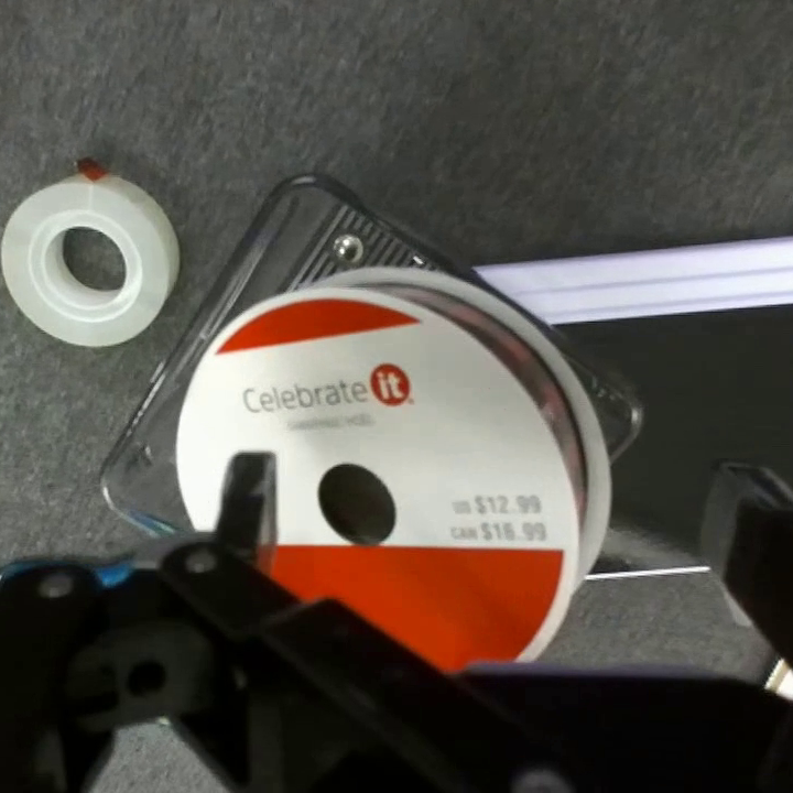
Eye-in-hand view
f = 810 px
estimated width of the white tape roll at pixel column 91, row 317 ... 5.5 centimeters
